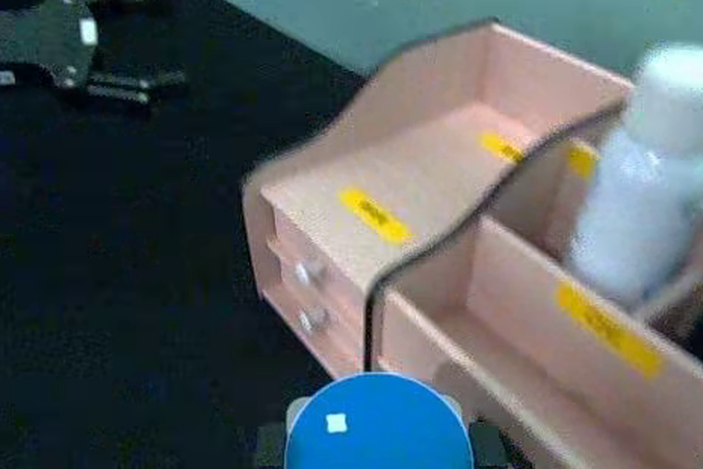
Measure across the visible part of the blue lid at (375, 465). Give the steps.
Physical span ≈ 4.5 cm
Edges: (286, 465), (472, 465)
Span in the image = 472 − 286 = 186 px
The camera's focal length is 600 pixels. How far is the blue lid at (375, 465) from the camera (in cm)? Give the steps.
Depth = focal length × physical span ÷ span in the image = 600 × 4.5 ÷ 186 = 14.5 cm
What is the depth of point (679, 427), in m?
0.23
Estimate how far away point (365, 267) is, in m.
0.28
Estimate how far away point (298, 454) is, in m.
0.15
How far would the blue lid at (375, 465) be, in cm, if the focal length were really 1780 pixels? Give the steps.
Depth = focal length × physical span ÷ span in the image = 1780 × 4.5 ÷ 186 = 43.1 cm
